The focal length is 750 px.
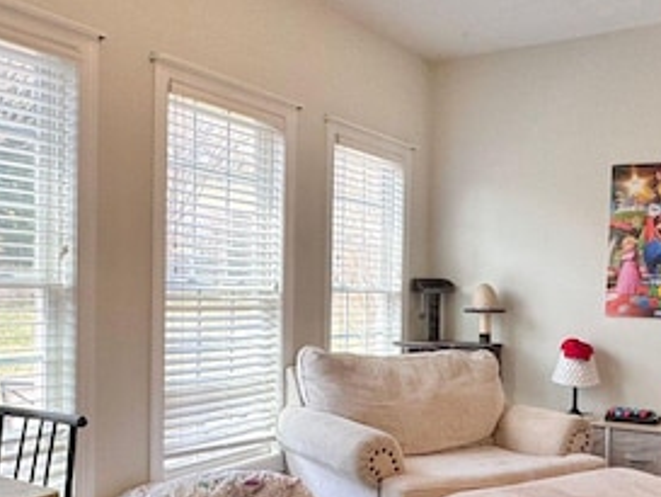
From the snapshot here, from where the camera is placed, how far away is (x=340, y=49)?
4063 mm

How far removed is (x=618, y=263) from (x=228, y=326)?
2.27 meters

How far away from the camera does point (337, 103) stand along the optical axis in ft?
13.2

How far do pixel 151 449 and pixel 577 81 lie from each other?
3159 millimetres

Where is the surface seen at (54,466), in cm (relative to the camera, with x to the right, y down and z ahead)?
(-96, 76, 253)

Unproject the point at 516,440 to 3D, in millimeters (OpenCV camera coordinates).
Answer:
(894, 925, 3536)

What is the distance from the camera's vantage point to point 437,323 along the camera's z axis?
473 centimetres

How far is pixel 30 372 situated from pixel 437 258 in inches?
116

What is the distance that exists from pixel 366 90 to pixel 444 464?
2.16 meters

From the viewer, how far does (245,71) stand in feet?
11.2

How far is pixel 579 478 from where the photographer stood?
9.33 feet

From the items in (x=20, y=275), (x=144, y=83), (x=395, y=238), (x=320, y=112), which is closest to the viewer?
(x=20, y=275)

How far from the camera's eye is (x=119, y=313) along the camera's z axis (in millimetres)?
2779

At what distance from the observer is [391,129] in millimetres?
4513

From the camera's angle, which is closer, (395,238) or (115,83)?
(115,83)

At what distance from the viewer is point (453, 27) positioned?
4306 millimetres

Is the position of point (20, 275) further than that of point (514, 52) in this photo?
No

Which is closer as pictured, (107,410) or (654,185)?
(107,410)

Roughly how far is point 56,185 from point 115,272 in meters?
0.38

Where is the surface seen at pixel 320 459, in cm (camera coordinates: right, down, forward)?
(-4, 87, 301)

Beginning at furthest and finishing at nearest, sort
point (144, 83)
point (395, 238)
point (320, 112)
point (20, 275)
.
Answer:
point (395, 238), point (320, 112), point (144, 83), point (20, 275)

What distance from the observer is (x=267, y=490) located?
9.01 ft

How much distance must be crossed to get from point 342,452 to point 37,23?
1871 millimetres
